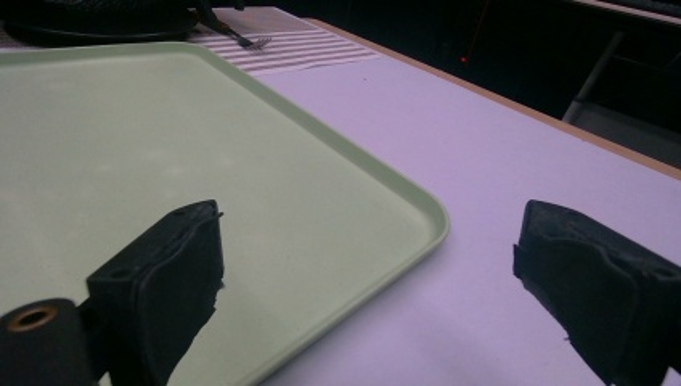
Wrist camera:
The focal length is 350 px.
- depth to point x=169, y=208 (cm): 20.4
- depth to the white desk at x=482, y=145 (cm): 34.2
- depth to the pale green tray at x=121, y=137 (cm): 25.3
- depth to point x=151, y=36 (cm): 40.0
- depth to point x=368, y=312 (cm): 17.1
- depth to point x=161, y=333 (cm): 6.3
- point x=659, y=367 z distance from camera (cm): 6.1
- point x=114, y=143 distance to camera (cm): 24.6
